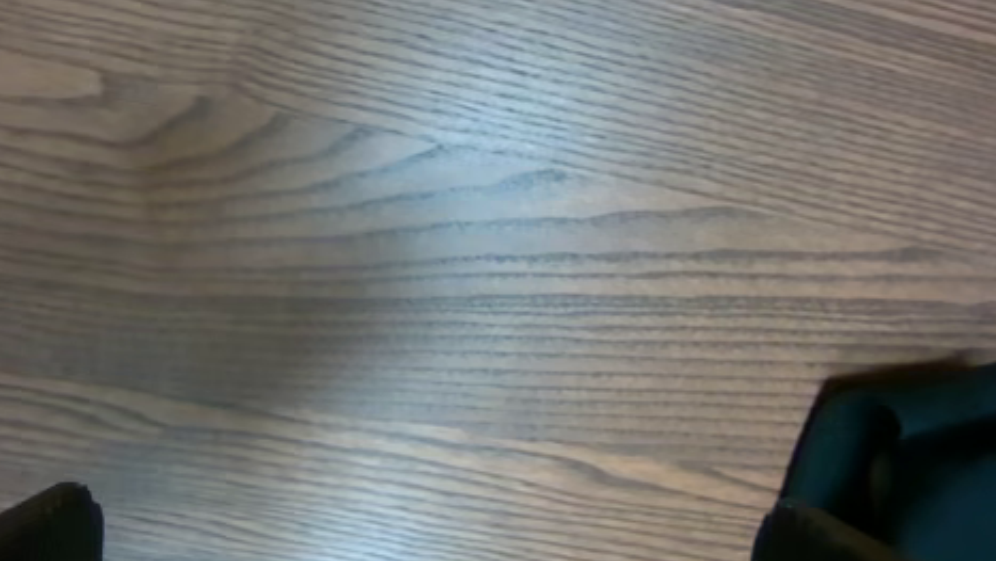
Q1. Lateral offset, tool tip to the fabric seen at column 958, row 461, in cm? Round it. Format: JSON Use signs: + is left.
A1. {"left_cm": -23}

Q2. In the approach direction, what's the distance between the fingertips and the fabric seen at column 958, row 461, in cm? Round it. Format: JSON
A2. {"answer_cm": 16}

